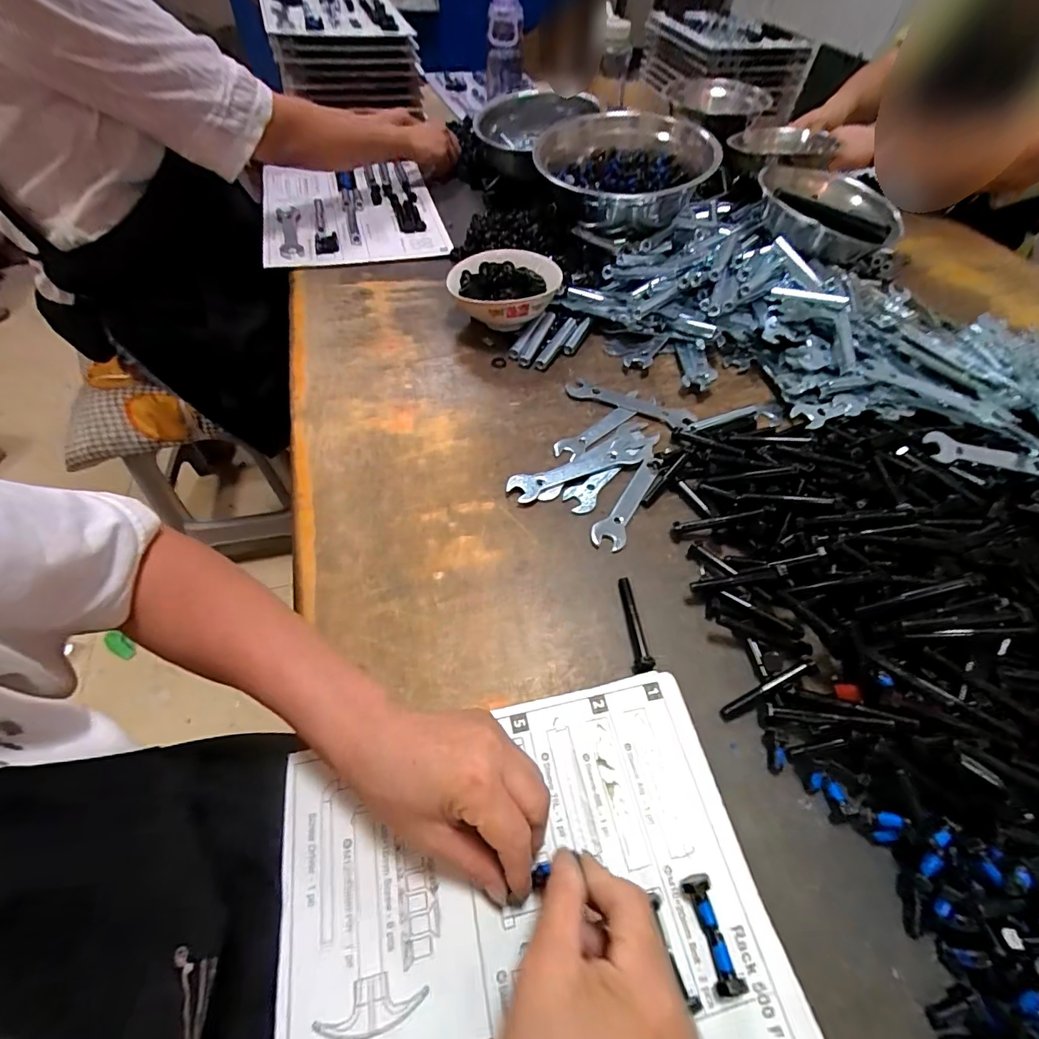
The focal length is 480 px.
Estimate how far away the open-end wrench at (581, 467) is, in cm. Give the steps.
Edges: (507, 493), (651, 440)
True size across the line of sight ≈ 15.8 cm
Apparent size = √((651 - 507)² + (493 - 440)²) = 153 px
Depth = focal length · true size / apparent size = 480 · 15.8 / 153 = 49.6 cm
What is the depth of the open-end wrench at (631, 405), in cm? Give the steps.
Edges: (567, 385), (691, 422)
True size across the line of sight ≈ 15.2 cm
Apparent size = √((691 - 567)² + (422 - 385)²) = 129 px
Depth = focal length · true size / apparent size = 480 · 15.2 / 129 = 56.6 cm
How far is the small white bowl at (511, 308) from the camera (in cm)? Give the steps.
Edges: (445, 283), (562, 283)
True size across the line of sight ≈ 14.9 cm
Apparent size = 562 - 445 = 117 px
Depth = focal length · true size / apparent size = 480 · 14.9 / 117 = 61.1 cm
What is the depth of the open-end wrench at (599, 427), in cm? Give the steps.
Edges: (556, 457), (636, 395)
True size across the line of sight ≈ 11.4 cm
Apparent size = √((636 - 556)² + (457 - 395)²) = 101 px
Depth = focal length · true size / apparent size = 480 · 11.4 / 101 = 54.2 cm
